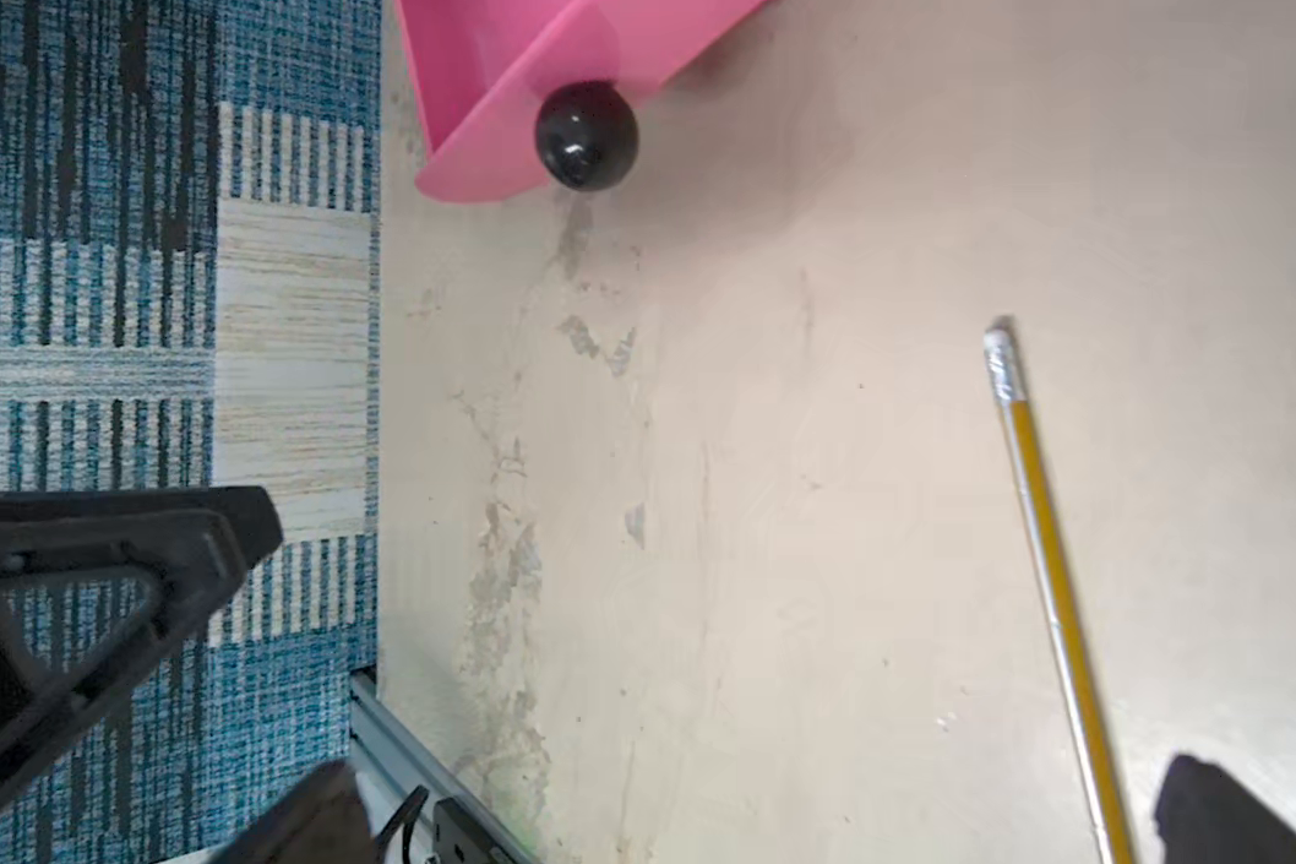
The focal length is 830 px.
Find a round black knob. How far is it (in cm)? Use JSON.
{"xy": [584, 136], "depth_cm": 24.0}
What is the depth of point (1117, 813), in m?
0.201
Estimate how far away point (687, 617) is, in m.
0.338
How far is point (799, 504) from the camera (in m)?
0.289
